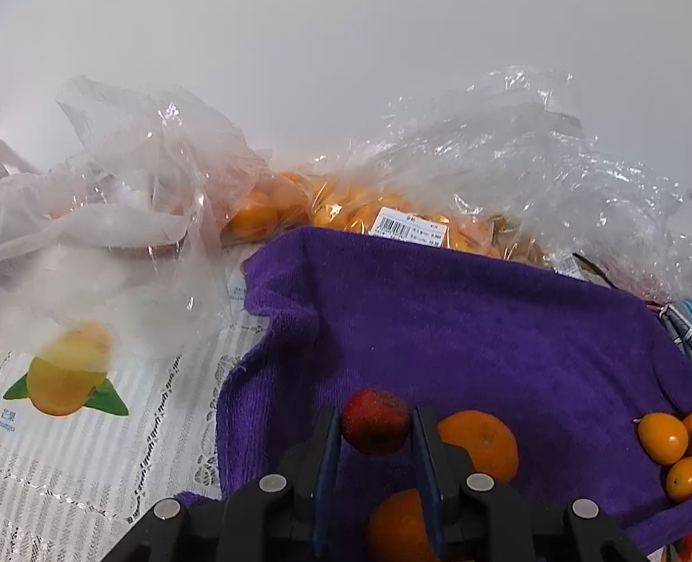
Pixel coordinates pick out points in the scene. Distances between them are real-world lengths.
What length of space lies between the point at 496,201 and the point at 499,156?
0.173 feet

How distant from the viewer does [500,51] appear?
0.934 ft

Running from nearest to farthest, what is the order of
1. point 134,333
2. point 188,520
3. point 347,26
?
point 188,520 → point 134,333 → point 347,26

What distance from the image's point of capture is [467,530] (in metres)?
0.059

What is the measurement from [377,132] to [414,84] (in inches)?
2.52

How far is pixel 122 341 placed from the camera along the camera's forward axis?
171 millimetres

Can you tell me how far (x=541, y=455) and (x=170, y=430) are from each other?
18.7 cm

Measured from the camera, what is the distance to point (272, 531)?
61mm

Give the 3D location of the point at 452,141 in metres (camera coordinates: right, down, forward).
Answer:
(0.104, -0.143, 0.324)

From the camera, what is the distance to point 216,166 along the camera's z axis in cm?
22.6

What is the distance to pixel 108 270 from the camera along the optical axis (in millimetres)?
218

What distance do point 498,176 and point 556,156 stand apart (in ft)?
0.276

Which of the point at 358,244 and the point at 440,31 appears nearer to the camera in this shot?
the point at 358,244

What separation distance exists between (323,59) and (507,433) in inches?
13.51

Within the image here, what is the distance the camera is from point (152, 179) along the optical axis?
0.474ft

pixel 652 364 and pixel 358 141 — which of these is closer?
pixel 652 364

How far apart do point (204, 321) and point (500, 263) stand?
210mm

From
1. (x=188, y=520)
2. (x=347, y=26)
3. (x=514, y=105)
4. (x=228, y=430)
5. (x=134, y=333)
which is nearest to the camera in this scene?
(x=188, y=520)

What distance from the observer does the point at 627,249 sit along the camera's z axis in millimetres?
334

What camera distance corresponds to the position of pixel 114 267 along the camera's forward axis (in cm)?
22.1

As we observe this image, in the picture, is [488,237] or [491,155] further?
[491,155]

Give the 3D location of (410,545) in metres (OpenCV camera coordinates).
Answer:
(0.018, 0.078, 0.081)

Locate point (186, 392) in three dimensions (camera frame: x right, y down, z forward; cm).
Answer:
(-8.1, 5.2, 15.6)
